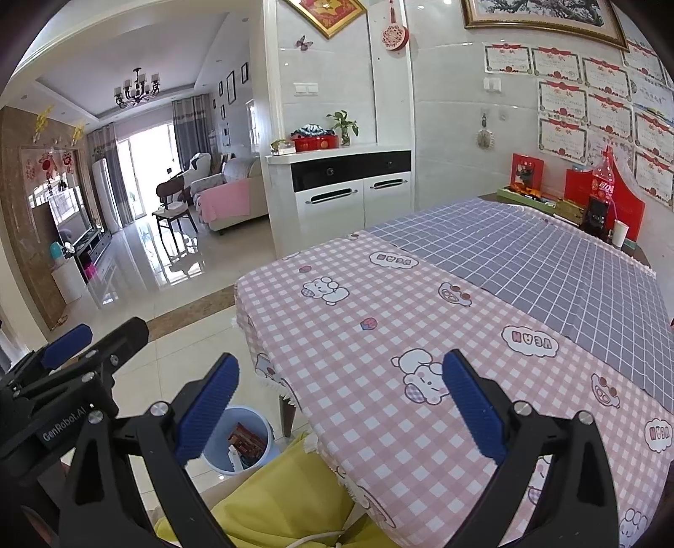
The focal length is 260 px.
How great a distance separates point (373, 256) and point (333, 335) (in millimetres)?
230

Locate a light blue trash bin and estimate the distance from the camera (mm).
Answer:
[217, 460], 639 mm

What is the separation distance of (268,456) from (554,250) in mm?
973

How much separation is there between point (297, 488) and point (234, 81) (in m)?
4.467

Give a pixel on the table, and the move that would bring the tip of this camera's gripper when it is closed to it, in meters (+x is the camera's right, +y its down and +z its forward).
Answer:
(379, 337), offset (0.051, 0.036, 0.203)

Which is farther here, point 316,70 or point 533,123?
point 316,70

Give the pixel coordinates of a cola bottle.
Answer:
(605, 181)

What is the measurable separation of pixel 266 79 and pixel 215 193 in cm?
164.1

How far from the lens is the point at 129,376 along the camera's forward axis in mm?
1065

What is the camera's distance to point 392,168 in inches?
59.64

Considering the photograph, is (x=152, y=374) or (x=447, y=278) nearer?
(x=447, y=278)

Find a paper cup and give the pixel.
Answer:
(620, 233)

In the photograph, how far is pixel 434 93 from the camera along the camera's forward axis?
3.989 feet

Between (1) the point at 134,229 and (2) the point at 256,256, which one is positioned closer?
(2) the point at 256,256

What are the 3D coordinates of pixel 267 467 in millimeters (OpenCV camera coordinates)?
(-125, 319, 352)

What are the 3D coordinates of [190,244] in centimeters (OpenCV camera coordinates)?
(-174.3, -44.2, 265.9)

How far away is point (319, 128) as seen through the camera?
4.130 ft

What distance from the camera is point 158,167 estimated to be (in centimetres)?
429.2

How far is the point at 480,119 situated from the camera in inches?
42.36

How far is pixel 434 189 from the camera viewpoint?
1557mm

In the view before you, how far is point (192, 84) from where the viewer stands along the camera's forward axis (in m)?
3.451
